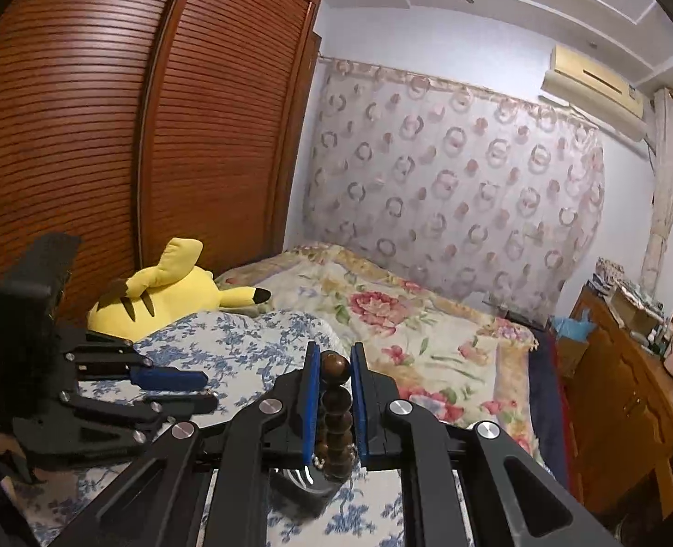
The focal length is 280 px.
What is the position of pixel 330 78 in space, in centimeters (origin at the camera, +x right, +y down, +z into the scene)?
(-4.5, -159.4, 193.7)

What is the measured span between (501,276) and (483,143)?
3.161 feet

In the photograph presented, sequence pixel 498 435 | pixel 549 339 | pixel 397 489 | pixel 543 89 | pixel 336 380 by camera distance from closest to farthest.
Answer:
pixel 498 435
pixel 336 380
pixel 397 489
pixel 549 339
pixel 543 89

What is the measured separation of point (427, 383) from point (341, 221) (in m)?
1.68

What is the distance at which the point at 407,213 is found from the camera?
6.677ft

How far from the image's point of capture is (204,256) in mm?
1085

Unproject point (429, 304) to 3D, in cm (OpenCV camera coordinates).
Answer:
(44.6, 14.7, 130.3)

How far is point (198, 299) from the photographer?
2.283ft

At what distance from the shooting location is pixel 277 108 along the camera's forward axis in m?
1.13

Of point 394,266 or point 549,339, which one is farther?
point 394,266

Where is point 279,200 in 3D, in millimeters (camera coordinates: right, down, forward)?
(-304, -387, 1459)

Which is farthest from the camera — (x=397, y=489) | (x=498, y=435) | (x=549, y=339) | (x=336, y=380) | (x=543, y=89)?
(x=543, y=89)

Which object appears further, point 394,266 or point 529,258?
point 394,266

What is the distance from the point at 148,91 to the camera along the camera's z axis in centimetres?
58.1

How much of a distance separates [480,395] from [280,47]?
1.57 m

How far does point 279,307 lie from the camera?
1.00 m

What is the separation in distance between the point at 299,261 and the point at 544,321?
1.83 meters

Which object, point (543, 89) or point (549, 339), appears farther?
point (543, 89)

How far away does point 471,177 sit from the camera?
5.759 ft

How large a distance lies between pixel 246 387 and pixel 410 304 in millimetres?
1022

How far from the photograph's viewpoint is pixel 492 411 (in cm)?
70.2

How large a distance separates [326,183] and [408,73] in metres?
1.12

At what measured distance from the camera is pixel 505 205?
5.571ft
